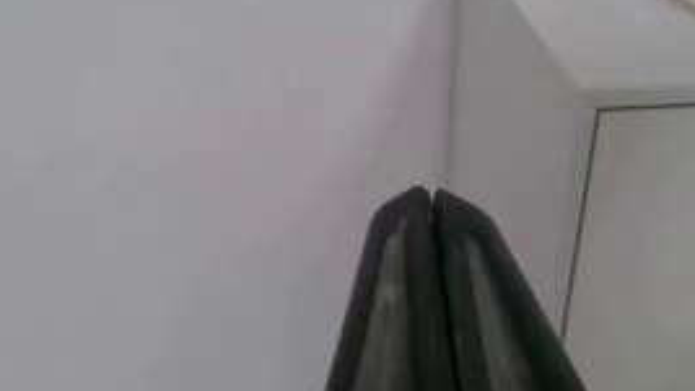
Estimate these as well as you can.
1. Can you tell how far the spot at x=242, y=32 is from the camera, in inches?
22 inches.
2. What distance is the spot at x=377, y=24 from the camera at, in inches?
22 inches or so.
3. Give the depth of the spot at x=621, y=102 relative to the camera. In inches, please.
About 14 inches.
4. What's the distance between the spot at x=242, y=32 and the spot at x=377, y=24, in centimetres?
~9 centimetres
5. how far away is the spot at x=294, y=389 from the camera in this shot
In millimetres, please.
It's about 736 millimetres away.
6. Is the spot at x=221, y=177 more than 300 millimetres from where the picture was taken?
yes
